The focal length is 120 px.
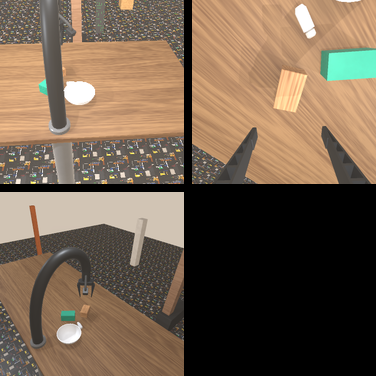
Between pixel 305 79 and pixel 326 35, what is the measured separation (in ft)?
0.325

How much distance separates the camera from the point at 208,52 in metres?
0.253

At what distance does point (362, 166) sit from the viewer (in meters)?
0.390

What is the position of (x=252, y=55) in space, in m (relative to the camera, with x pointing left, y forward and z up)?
(0.065, 0.253, 0.075)

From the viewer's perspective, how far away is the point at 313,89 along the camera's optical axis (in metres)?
0.281

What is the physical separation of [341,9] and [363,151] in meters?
0.389

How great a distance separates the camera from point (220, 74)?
0.271 m

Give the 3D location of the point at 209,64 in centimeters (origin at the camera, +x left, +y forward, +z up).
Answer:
(15.9, 26.3, 5.8)

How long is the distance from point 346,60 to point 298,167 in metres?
0.360

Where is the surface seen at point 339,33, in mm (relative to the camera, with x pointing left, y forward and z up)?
(-110, 233, 115)

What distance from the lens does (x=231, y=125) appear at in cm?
32.7

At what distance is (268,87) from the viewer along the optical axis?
0.925 ft

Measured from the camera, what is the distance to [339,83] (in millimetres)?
275

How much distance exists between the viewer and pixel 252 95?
11.44 inches

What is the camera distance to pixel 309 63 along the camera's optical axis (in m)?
0.257

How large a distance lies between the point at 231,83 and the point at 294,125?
0.190 metres

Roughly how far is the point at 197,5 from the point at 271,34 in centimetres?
13.8
